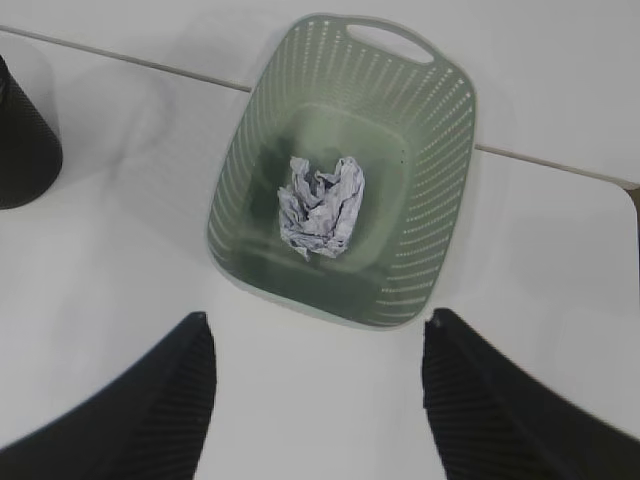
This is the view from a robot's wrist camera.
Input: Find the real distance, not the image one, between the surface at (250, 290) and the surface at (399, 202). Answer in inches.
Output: About 6.2 inches.
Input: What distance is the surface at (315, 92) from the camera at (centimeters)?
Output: About 39.7 centimeters.
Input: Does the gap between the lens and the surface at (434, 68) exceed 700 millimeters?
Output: Nope.
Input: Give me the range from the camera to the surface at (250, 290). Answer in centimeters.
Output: About 28.4 centimeters.
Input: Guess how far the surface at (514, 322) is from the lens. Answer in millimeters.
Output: About 388 millimeters.
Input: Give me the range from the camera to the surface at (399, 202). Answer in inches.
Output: About 15.3 inches.
